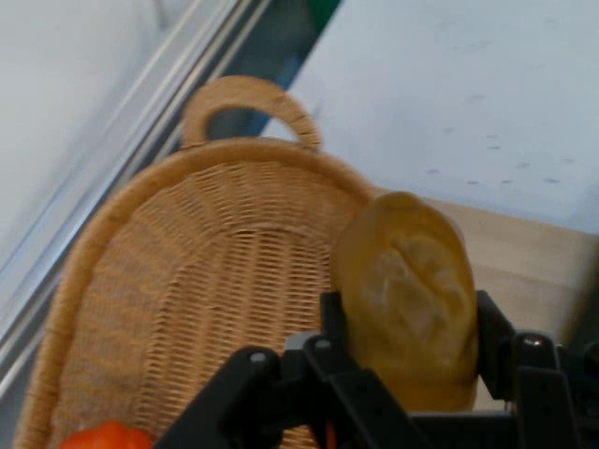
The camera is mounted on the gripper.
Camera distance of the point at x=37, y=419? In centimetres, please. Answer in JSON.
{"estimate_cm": 40.3}
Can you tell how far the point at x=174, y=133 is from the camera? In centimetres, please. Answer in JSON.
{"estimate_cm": 58.7}
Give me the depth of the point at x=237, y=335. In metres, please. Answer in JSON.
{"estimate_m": 0.438}
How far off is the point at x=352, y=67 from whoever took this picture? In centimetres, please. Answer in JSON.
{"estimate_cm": 55.6}
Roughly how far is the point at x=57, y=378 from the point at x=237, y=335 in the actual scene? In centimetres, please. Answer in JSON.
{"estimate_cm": 13.3}
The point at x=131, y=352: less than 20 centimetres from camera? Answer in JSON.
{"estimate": false}
